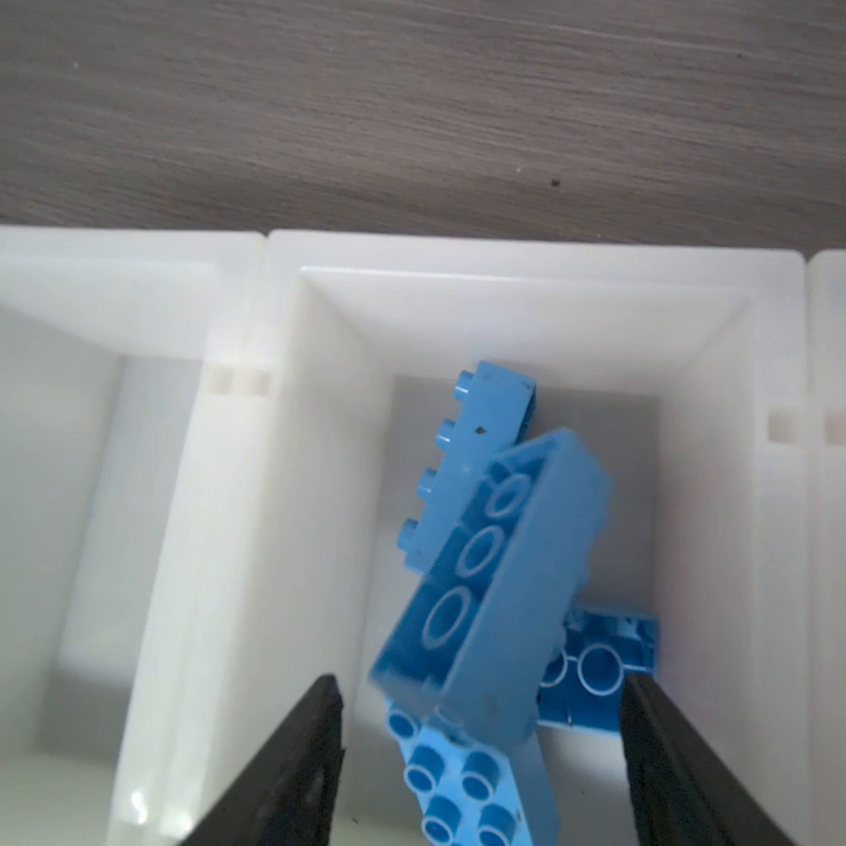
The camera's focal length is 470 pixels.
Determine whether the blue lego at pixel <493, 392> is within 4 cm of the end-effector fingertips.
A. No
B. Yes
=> A. No
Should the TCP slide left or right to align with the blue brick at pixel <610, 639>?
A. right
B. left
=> A. right
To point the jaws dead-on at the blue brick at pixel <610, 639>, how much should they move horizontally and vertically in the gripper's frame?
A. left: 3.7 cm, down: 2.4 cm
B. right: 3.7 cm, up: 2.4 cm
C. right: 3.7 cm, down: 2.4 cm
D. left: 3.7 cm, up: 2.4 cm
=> C. right: 3.7 cm, down: 2.4 cm
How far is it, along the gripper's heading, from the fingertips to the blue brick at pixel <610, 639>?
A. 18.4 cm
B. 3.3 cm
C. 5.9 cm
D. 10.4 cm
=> B. 3.3 cm
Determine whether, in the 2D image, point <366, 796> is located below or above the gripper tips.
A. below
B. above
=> A. below
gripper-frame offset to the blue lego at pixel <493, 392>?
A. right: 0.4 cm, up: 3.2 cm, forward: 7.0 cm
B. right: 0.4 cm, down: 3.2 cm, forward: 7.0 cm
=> A. right: 0.4 cm, up: 3.2 cm, forward: 7.0 cm
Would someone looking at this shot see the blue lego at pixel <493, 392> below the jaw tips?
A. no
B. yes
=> A. no
